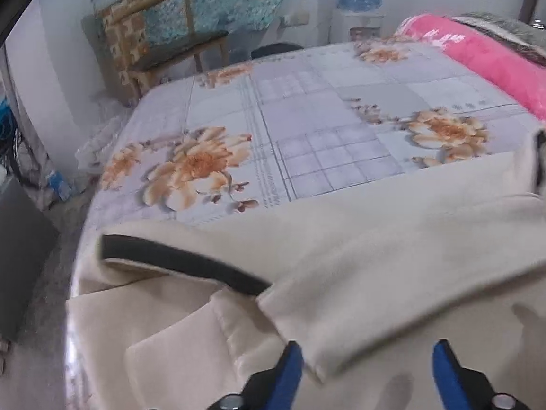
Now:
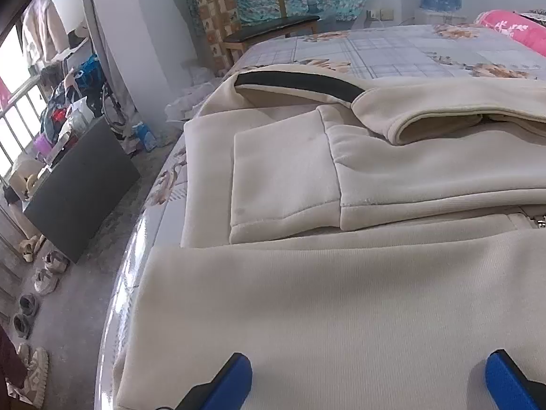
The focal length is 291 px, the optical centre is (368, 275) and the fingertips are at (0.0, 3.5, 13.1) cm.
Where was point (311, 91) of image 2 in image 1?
[196, 277]
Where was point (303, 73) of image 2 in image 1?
[181, 248]
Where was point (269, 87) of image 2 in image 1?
[144, 265]
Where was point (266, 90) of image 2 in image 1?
[142, 267]
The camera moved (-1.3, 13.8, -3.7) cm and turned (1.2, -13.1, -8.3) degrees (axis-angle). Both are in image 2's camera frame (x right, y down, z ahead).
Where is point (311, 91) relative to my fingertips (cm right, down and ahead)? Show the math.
Match in image 1: (196, 277)
Lens distortion: too large to triangulate
Depth by eye ≈ 19.3 cm
Right of the camera ≈ -4.5 cm
Down from the camera ≈ -14.5 cm
From the fingertips = (right, down, depth) − fingertips = (-4.5, -14.5, 19.3) − (0.0, 3.5, 13.1) = (-4.5, -18.0, 6.2) cm
Is that point where the fingertips would close? no
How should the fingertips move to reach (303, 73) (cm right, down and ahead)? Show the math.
Match in image 1: (181, 248)
Lens distortion: too large to triangulate
Depth by eye ≈ 18.8 cm
Right of the camera ≈ -5.2 cm
Down from the camera ≈ -16.2 cm
From the fingertips = (right, down, depth) − fingertips = (-5.2, -16.2, 18.8) − (0.0, 3.5, 13.1) = (-5.2, -19.7, 5.7) cm
Is that point where the fingertips would close? no
